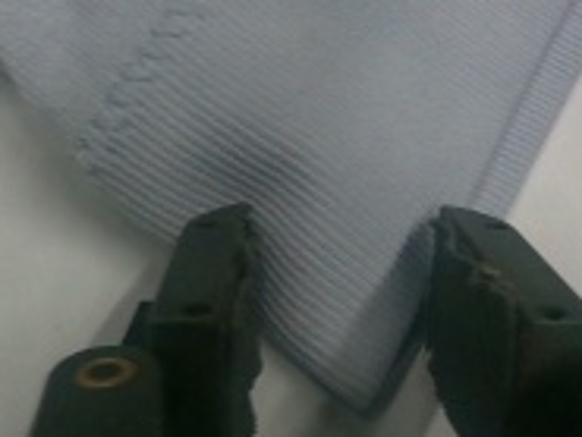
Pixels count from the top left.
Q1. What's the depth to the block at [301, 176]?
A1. block not visible

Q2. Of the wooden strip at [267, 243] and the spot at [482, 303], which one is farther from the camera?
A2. not in this picture

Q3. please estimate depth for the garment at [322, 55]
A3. 11.2 cm

